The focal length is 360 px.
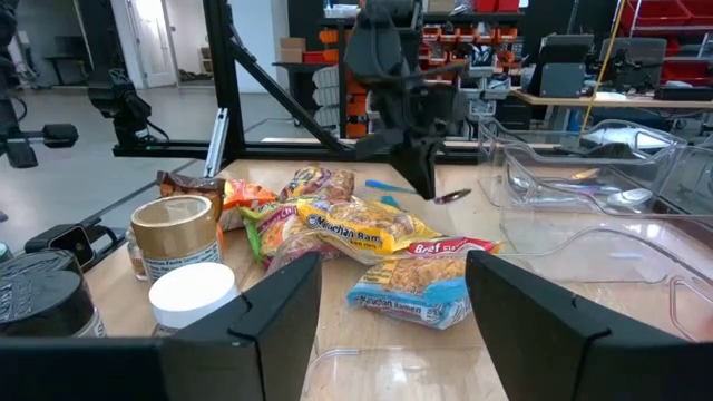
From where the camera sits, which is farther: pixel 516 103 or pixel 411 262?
pixel 516 103

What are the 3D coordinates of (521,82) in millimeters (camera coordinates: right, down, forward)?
(1165, -838, 2529)

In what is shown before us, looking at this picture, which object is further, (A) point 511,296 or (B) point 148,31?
(B) point 148,31

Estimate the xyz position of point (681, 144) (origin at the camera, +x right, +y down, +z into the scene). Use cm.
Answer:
(46.2, -8.2, 50.9)

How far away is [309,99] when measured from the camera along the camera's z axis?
295.0cm

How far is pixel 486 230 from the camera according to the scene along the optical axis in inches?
19.45

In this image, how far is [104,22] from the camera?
1.981 feet

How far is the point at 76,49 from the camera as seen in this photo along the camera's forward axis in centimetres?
435.9

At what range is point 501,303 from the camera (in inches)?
3.32

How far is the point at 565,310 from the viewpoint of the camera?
0.067 metres

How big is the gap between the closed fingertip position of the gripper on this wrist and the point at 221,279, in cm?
16.0

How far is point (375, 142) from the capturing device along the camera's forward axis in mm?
417

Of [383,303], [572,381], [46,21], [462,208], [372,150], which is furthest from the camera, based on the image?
[46,21]

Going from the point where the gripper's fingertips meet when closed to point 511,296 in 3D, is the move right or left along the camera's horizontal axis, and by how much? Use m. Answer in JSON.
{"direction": "right", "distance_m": 0.024}

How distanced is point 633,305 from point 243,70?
78.9 centimetres

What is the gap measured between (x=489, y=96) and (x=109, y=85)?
231.4 centimetres

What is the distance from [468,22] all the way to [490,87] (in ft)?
2.027

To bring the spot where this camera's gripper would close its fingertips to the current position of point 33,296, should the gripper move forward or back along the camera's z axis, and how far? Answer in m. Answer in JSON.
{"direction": "forward", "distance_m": 0.092}

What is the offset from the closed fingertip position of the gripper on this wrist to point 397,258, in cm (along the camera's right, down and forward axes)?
(2.9, 3.6, 23.9)

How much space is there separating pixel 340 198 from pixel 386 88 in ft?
0.460

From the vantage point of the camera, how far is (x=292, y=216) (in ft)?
1.341

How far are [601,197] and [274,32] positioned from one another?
3.892m

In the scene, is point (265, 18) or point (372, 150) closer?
point (372, 150)

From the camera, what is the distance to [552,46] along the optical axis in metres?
2.121

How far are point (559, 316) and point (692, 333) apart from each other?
380 millimetres

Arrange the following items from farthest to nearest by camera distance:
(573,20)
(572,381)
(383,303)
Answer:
1. (573,20)
2. (383,303)
3. (572,381)

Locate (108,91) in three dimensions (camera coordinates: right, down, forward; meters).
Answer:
(-0.447, -0.199, 0.647)
